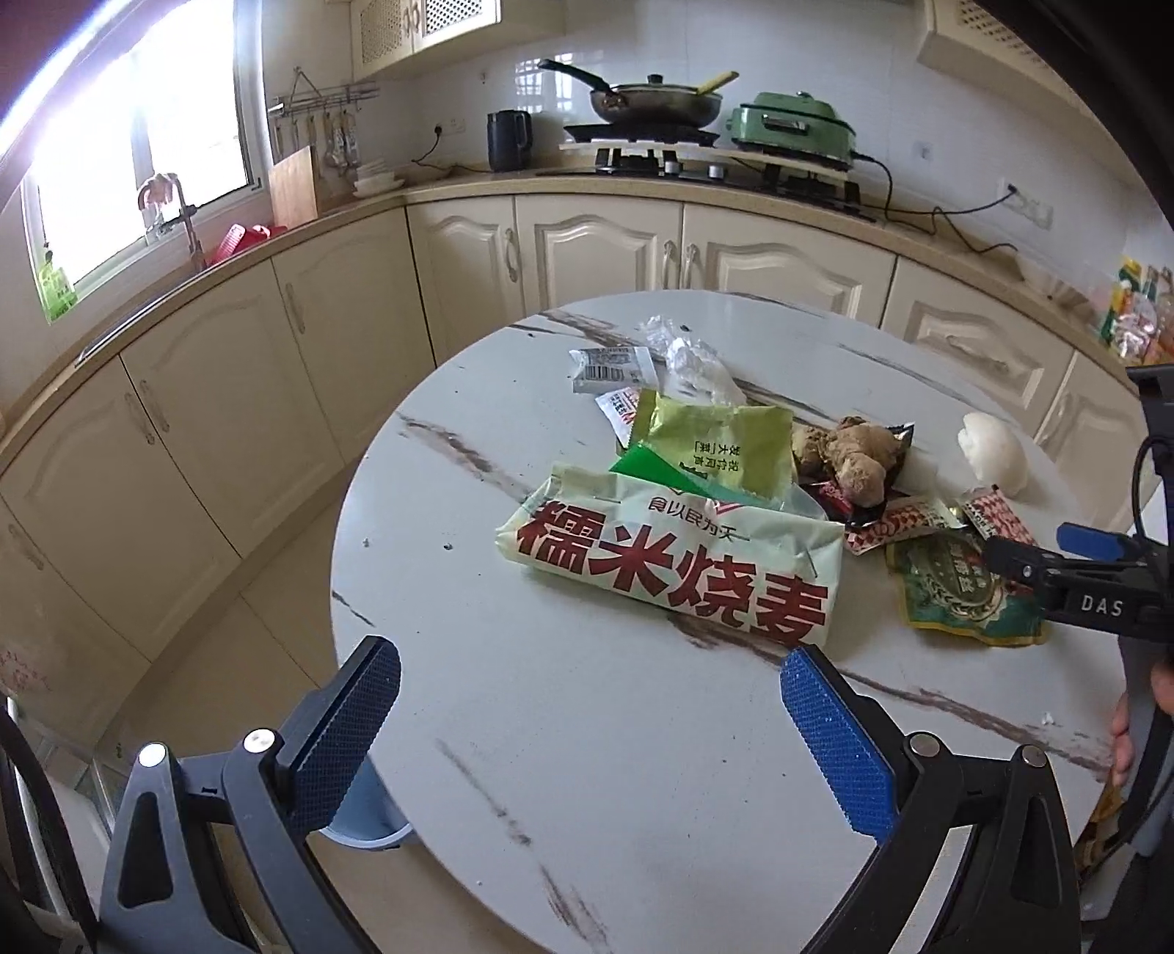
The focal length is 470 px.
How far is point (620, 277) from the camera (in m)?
0.879
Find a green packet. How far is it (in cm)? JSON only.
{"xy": [739, 448], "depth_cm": 21.6}
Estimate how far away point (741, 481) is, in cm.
21.3
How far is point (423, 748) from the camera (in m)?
0.154
